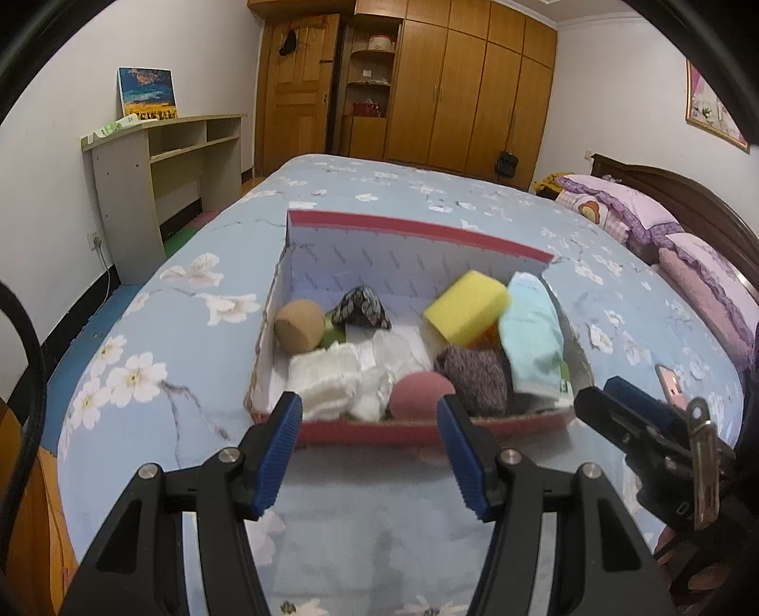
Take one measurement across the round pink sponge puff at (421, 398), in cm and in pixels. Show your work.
Real size ≈ 3.1 cm
Edges: (421, 371), (421, 420)
Size in pixels = 420 - 371 = 49 px
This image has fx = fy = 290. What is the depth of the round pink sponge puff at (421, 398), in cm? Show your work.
Depth = focal length * real size / size in pixels = 290 * 3.1 / 49 = 18.3 cm
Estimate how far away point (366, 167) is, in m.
0.999
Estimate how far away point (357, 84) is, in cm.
226.8
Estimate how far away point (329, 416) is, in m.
0.153
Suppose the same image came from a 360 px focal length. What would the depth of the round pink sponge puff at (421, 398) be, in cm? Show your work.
Depth = focal length * real size / size in pixels = 360 * 3.1 / 49 = 22.8 cm
